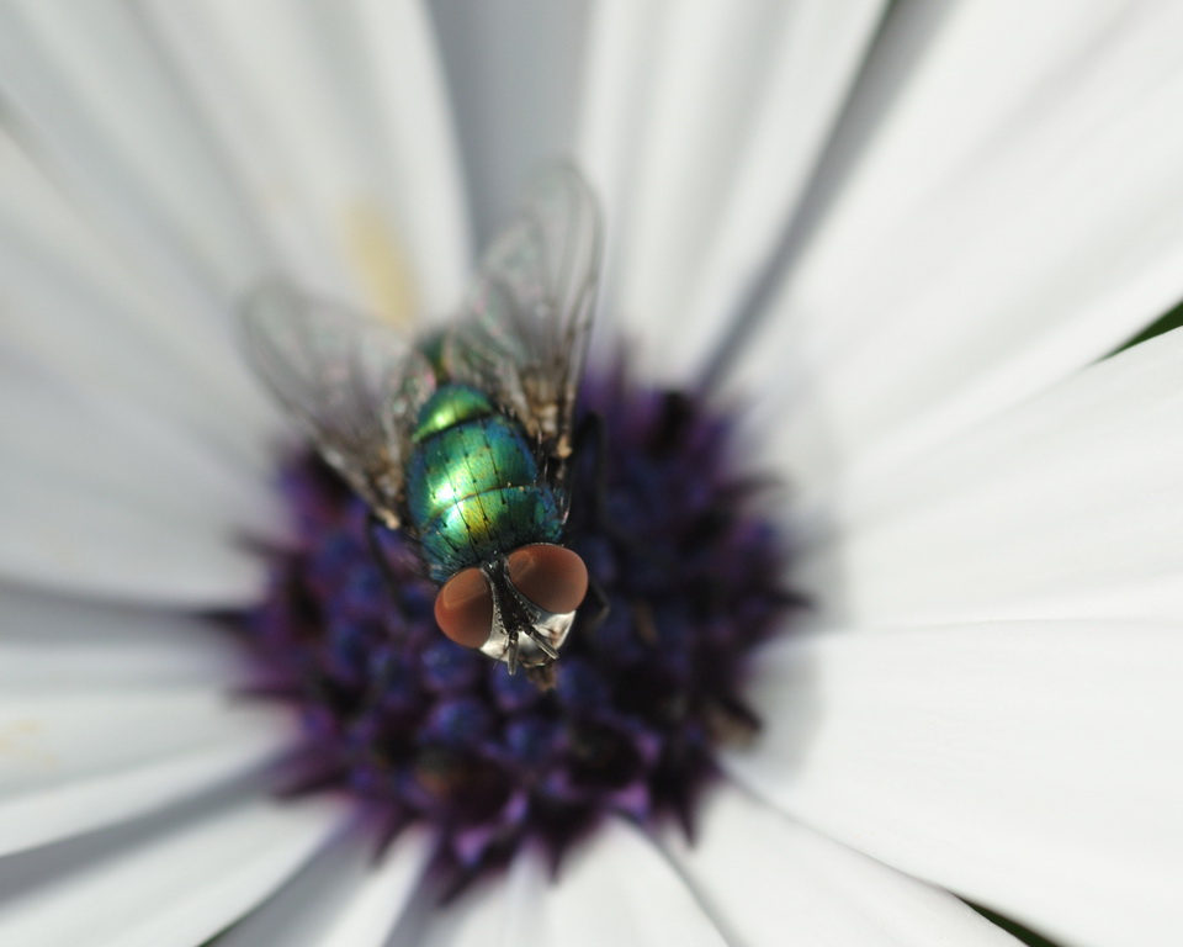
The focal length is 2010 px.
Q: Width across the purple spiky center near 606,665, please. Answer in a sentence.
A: The width across the purple spiky center near 606,665 works out to 11 millimetres.
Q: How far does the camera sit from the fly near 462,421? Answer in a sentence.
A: In camera coordinates, the fly near 462,421 has a depth of 37 millimetres.
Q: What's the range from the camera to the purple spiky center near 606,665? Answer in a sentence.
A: From the lens, the purple spiky center near 606,665 is about 39 millimetres away.
